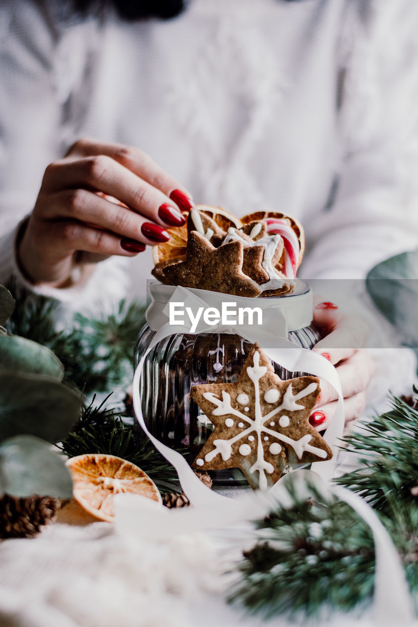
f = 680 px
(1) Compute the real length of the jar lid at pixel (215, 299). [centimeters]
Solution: 9.1 cm
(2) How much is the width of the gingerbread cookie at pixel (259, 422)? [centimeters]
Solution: 7.5 cm
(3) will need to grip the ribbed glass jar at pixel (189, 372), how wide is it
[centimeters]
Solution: 11.8 cm
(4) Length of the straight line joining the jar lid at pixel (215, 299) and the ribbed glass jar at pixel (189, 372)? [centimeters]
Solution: 4.5 cm
